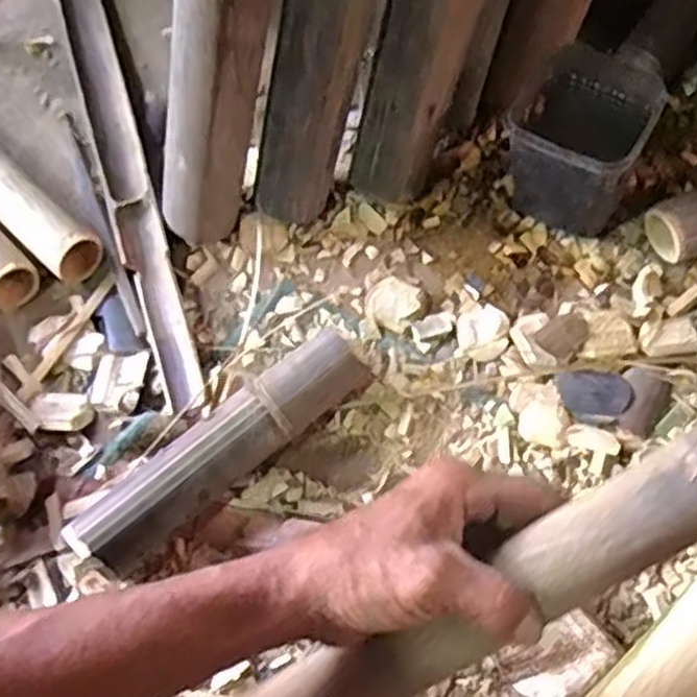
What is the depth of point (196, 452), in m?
0.614
